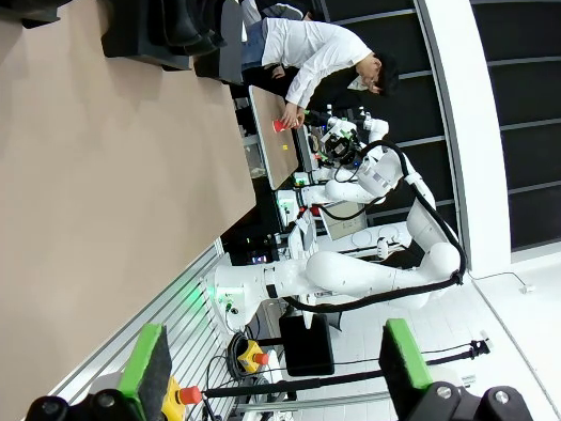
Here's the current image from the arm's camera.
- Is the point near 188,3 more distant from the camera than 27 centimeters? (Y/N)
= Y
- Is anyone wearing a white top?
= Yes, a person is.
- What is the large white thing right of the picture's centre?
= It is a white robot arm with a black cable running along it.
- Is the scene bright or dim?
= Bright
